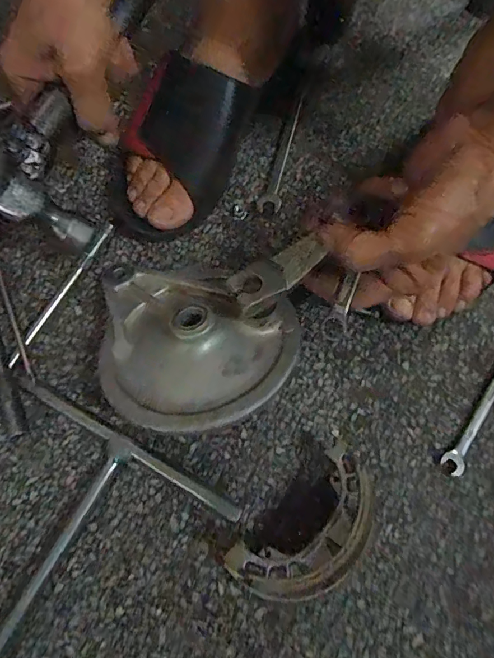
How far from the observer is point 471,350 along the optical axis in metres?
0.328

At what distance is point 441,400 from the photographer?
31.4 cm

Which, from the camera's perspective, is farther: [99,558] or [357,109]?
[357,109]

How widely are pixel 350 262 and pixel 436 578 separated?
0.704ft

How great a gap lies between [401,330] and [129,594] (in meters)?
0.265

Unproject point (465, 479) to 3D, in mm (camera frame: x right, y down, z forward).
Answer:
(152, 104, 297)

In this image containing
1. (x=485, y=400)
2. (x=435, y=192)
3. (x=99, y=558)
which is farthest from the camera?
(x=485, y=400)

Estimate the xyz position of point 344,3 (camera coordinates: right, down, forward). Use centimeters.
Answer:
(9.1, -30.5, 39.9)

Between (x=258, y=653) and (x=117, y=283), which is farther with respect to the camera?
(x=117, y=283)

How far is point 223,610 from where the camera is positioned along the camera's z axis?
27.4 centimetres

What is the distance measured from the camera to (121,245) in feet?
1.164

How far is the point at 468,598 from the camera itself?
0.909ft

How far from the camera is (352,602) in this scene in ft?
0.906

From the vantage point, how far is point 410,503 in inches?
11.56

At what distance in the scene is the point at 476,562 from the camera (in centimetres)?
28.3

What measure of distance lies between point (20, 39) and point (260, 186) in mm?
193

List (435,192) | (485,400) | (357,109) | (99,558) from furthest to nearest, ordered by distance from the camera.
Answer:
(357,109), (485,400), (99,558), (435,192)

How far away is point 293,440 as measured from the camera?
0.306 metres

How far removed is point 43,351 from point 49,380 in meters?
0.024

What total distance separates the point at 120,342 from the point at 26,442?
10.4 centimetres

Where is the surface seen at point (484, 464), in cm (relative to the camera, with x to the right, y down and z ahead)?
(16.7, 9.5, 30.1)

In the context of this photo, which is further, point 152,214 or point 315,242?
point 152,214

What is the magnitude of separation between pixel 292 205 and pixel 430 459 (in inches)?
8.88
